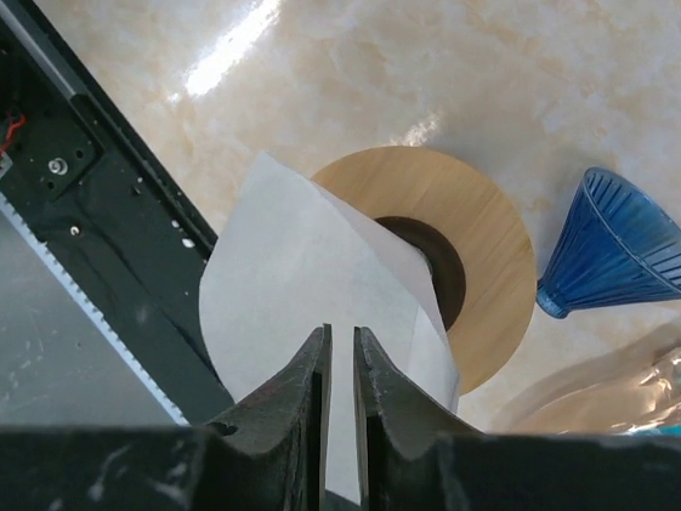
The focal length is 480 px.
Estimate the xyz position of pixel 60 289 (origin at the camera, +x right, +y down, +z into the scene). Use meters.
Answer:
(-0.249, 0.030, 0.426)

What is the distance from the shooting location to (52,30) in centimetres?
38.3

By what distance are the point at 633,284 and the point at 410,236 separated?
0.462ft

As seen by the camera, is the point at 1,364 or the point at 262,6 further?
the point at 1,364

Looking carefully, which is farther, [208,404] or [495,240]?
[208,404]

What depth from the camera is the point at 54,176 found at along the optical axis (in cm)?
39.7

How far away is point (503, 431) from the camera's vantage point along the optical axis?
1.216 feet

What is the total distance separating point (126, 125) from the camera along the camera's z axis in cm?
38.4

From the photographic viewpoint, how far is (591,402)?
31.8cm

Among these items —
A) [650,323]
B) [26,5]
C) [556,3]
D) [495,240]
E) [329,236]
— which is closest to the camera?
[329,236]

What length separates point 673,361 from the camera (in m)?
0.30

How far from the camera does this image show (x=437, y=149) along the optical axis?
33.1 cm

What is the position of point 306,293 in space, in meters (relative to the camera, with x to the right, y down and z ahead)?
(-0.011, 0.012, 0.155)

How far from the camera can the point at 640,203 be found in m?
0.30

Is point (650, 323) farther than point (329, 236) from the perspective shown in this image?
Yes

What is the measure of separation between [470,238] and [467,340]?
0.05 metres

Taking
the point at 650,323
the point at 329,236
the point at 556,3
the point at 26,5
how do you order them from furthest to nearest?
the point at 26,5 > the point at 650,323 > the point at 556,3 > the point at 329,236

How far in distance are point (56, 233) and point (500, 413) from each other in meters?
0.40

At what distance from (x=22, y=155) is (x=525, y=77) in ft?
1.30

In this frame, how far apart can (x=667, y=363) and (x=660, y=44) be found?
0.667 ft

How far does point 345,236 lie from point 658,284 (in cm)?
19.6

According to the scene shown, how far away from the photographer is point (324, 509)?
1.356ft

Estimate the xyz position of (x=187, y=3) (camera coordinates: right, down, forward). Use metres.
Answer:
(-0.110, -0.182, 0.349)
